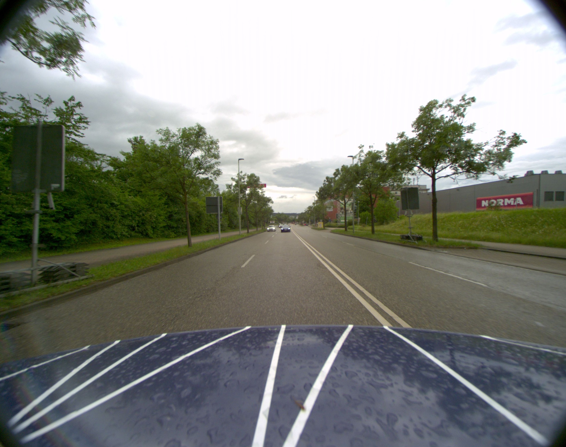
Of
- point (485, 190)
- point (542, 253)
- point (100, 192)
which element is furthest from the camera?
point (485, 190)

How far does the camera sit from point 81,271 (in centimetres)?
546

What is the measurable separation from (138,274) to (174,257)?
8.89ft

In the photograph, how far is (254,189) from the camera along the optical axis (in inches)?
1186

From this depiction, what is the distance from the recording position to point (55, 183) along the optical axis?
464cm

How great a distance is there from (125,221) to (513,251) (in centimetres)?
2693

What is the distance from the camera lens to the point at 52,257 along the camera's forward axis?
9.93m

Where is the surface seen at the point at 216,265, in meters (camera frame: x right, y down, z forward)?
(-2.84, 1.70, 8.41)

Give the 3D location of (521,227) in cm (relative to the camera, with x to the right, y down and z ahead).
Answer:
(1728, 10, 1447)

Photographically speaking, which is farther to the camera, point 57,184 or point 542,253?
point 542,253

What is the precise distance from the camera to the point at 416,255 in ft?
35.2

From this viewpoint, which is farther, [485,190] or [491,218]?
[485,190]

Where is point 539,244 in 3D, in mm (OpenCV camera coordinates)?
(13968, 1021, 10877)

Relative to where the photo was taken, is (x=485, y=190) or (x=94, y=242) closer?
(x=94, y=242)

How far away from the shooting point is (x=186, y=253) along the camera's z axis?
1083 cm

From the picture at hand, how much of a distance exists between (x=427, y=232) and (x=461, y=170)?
1067 cm

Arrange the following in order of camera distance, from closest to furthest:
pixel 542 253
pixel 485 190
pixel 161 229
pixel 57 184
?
pixel 57 184 → pixel 542 253 → pixel 161 229 → pixel 485 190

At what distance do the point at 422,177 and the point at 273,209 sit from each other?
37852mm

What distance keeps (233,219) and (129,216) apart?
29.8m

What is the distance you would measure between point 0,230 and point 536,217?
31.9m

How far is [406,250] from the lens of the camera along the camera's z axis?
12.6m

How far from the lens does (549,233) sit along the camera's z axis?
12.3 m

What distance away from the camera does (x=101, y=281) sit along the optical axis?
5792 millimetres
